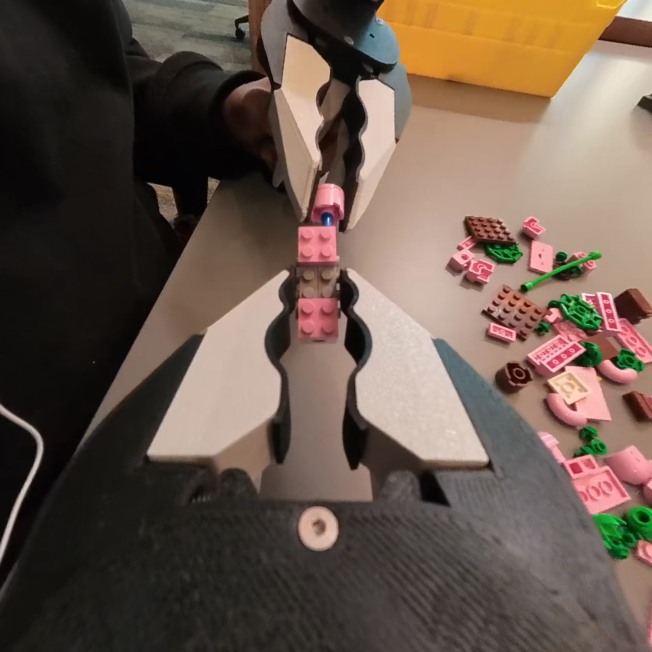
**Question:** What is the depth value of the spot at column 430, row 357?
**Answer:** 88 millimeters

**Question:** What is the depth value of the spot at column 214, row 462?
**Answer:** 65 millimeters

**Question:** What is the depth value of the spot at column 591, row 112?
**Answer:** 398 millimeters

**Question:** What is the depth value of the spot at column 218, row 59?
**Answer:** 1943 millimeters

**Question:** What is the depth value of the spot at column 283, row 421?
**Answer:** 74 millimeters

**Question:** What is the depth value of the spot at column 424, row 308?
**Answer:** 226 millimeters

